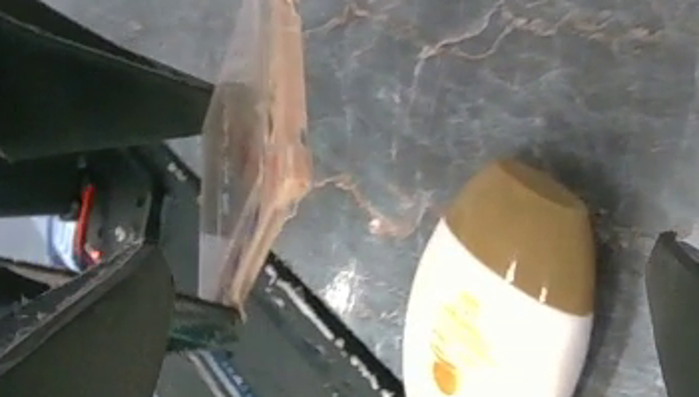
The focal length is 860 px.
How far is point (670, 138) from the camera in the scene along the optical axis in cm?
21.3

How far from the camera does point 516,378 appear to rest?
0.755ft

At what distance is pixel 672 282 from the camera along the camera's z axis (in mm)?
132

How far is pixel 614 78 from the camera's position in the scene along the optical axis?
22.6 centimetres

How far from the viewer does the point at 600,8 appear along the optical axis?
22.9 cm

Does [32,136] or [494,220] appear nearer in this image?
[494,220]

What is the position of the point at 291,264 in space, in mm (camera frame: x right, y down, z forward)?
(-23, 27, 358)

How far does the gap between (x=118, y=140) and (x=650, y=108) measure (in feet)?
0.527

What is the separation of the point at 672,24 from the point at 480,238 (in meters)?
0.075

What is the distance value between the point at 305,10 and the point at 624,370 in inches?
7.53

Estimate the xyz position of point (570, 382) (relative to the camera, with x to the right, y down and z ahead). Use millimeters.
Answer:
(59, 49, 228)

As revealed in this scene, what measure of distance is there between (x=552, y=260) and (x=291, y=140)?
7.4 cm

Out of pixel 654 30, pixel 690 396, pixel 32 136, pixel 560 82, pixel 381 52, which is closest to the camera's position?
pixel 690 396

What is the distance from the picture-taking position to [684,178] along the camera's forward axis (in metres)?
0.210

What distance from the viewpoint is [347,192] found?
32.6 centimetres

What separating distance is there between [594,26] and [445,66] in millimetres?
61

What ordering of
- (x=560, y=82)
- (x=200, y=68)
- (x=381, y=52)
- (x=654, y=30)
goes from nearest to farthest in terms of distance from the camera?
(x=654, y=30) < (x=560, y=82) < (x=381, y=52) < (x=200, y=68)

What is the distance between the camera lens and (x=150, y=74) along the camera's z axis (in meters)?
0.254

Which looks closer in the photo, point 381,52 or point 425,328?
point 425,328

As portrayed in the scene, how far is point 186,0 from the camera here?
1.403 ft

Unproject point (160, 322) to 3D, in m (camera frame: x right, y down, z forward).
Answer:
(-0.031, 0.020, 0.146)

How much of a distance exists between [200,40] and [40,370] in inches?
13.02

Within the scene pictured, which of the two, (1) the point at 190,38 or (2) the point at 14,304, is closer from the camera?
(2) the point at 14,304
